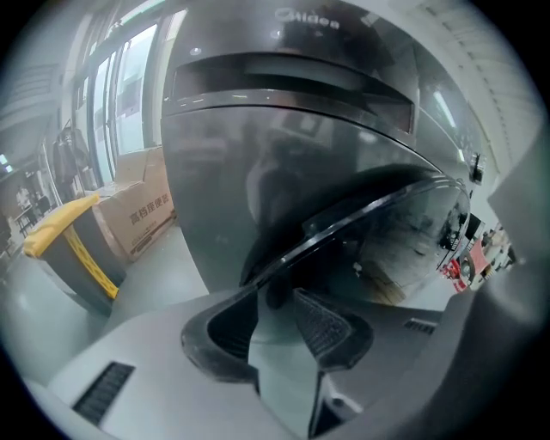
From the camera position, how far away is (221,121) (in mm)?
72

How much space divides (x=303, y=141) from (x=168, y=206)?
52.23 inches

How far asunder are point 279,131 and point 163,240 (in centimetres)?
124.6

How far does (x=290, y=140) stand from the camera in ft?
0.254

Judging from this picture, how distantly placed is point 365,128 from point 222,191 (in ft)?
0.386

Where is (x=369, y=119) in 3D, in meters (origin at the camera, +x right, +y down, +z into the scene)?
(0.066, -0.070, 0.064)

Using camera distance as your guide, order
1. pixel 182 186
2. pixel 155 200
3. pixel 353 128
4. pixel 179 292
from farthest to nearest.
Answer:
pixel 155 200
pixel 179 292
pixel 182 186
pixel 353 128

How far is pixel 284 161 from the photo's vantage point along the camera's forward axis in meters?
0.085

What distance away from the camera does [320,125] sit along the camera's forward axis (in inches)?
2.77

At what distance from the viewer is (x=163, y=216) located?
0.930m

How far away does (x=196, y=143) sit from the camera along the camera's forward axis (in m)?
0.079

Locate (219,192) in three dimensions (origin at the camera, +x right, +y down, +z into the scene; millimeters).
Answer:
(-44, -23, 99)

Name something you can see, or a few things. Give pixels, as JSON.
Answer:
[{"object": "yellow-lidded bin", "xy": [60, 229]}, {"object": "cardboard box", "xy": [137, 218]}, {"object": "door", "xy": [387, 232]}]

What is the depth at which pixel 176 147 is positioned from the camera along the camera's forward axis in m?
0.081

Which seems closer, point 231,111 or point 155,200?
point 231,111

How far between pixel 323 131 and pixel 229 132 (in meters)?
0.063

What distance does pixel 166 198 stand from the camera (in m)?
0.934

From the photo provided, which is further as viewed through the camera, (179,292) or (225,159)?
(179,292)
